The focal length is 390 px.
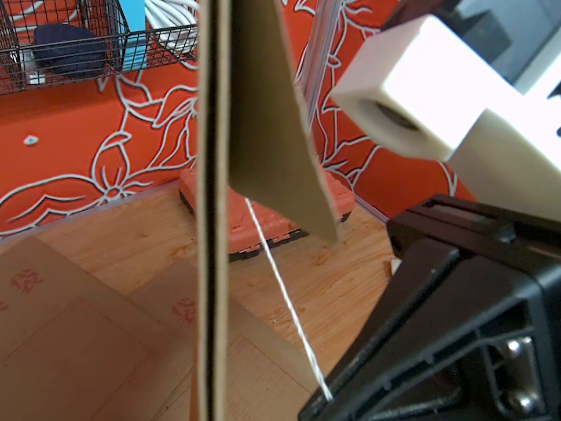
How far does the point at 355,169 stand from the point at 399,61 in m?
0.80

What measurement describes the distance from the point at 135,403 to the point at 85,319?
0.13 meters

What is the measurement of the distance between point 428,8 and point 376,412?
0.382 feet

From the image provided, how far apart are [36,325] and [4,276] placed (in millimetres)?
105

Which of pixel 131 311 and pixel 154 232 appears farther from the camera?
pixel 154 232

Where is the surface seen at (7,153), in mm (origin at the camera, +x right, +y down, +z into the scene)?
(-405, -81, 521)

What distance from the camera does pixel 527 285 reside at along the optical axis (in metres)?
0.12

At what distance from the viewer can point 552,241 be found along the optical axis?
13.8 cm

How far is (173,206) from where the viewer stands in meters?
0.69

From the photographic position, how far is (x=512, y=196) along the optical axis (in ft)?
0.47

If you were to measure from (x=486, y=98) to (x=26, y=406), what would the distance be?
49.1 centimetres

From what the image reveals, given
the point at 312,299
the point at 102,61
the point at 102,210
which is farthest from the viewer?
the point at 102,210

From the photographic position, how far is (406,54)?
10.2cm

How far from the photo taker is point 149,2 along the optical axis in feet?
1.47

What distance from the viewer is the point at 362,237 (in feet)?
2.38

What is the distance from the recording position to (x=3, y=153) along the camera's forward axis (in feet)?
1.70

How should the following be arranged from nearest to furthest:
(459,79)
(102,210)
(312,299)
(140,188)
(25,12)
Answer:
(459,79) < (25,12) < (312,299) < (102,210) < (140,188)

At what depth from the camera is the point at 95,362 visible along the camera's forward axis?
1.443ft

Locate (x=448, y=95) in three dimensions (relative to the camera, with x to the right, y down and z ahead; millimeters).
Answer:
(40, -26, 106)

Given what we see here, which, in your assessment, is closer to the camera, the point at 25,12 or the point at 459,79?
the point at 459,79

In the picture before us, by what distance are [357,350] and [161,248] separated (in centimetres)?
51.4

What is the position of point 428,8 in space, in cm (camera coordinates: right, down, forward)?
(3.5, -4.6, 10.6)
